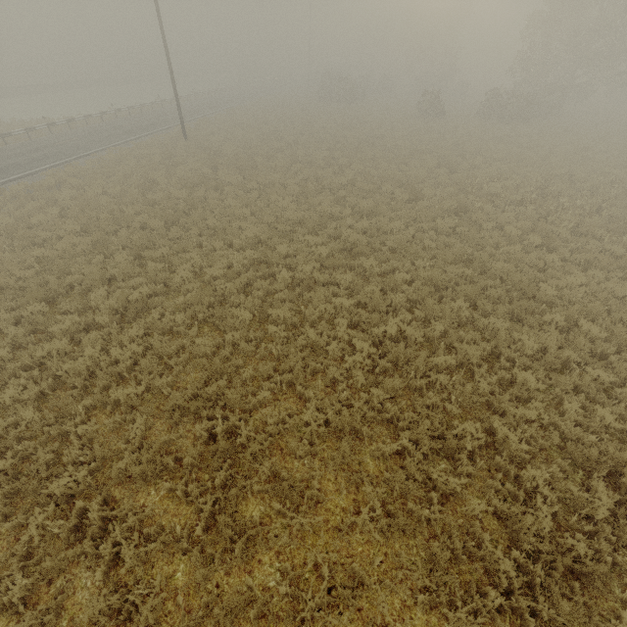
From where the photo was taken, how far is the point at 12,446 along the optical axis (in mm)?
6074

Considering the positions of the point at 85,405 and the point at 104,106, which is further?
the point at 104,106

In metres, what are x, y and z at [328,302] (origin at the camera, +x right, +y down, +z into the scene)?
(0.47, -0.35, 9.67)

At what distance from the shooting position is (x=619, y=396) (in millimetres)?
6965

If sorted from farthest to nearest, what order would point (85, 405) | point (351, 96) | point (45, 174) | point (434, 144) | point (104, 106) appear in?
1. point (104, 106)
2. point (351, 96)
3. point (434, 144)
4. point (45, 174)
5. point (85, 405)

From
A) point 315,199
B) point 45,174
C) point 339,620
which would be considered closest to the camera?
point 339,620

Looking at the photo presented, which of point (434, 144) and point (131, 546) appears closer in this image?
point (131, 546)

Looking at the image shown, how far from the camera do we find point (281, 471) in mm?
5820

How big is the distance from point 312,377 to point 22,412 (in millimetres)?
5925

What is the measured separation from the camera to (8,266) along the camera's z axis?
10180mm

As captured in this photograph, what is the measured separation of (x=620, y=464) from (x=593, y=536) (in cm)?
151

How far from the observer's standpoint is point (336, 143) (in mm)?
23906

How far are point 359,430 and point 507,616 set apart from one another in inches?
129

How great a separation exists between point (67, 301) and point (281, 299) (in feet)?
20.6

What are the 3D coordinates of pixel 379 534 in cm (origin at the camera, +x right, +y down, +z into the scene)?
(108, 362, 514)

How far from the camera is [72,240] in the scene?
1152 centimetres

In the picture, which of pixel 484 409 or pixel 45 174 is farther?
pixel 45 174

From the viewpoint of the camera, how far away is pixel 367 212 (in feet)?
46.3

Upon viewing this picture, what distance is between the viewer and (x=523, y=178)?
17.7 meters

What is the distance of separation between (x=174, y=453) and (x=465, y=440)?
5.59 metres
